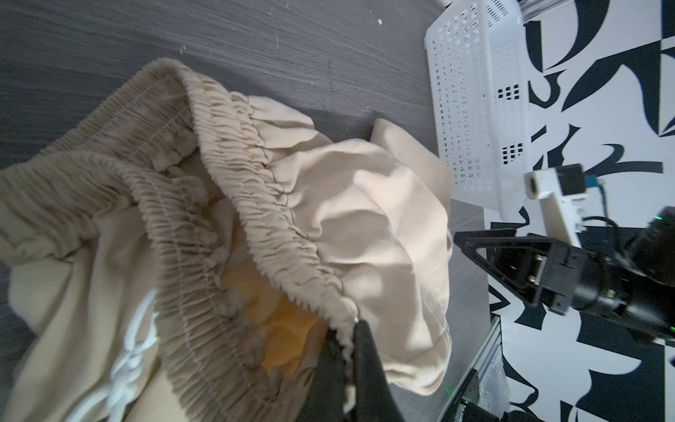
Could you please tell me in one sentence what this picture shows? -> A robot's wrist camera looks down at a beige garment with a gathered elastic band, while another robot arm is visible on the right.
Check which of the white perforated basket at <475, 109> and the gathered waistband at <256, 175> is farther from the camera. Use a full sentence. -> When the white perforated basket at <475, 109> and the gathered waistband at <256, 175> are compared by camera distance, the farther is the white perforated basket.
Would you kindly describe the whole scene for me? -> A beige garment with a gathered elastic band and a white drawstring lies on a dark grey surface, with dark gripper fingers reaching in at the bottom edge. A white perforated plastic basket stands near the top, and a black robot arm with a white device mounted on it extends in from the right. Behind the arm is a bold black-and-white patterned surface.
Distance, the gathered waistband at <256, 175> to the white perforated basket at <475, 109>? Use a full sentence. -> The gathered waistband at <256, 175> and the white perforated basket at <475, 109> sit about 353 mm from each other.
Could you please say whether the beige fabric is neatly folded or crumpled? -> The beige fabric is crumpled.
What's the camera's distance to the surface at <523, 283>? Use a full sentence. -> The surface at <523, 283> is at a depth of 229 mm.
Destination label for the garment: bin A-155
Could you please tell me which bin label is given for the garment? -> Bin A-155
